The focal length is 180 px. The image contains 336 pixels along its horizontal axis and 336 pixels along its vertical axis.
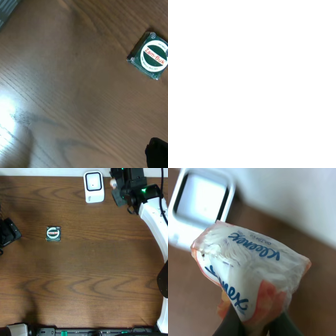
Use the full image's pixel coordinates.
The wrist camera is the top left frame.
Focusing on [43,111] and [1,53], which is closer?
[1,53]

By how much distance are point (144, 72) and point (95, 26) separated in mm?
122

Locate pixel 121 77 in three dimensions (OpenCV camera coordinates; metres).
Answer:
(0.070, -0.013, 0.368)

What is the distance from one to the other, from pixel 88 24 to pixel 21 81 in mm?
163

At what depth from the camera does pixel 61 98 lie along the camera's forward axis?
13.84 inches

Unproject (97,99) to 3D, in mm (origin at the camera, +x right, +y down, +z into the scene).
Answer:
(24, 30, 365)

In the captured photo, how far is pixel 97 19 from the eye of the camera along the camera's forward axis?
0.343 m

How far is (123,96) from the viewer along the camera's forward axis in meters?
0.375

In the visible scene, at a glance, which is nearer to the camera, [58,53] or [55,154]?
[58,53]

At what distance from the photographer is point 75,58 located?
1.133 feet

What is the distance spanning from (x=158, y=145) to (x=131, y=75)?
11.45 inches

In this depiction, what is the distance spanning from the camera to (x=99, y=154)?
38.4 cm

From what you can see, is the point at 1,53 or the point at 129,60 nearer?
the point at 1,53

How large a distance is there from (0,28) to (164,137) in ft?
1.270

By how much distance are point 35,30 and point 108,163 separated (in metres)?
0.304

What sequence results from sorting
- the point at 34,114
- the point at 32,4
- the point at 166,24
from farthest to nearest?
the point at 166,24, the point at 34,114, the point at 32,4

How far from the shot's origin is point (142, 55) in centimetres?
34.5

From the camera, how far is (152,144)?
0.307 feet

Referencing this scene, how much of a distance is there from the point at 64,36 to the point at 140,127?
23.8 centimetres

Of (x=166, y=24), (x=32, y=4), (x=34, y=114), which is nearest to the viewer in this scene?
(x=32, y=4)

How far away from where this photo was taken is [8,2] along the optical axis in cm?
22.9

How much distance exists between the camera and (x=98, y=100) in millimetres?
367

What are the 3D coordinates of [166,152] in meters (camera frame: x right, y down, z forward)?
(0.034, 0.029, 0.083)
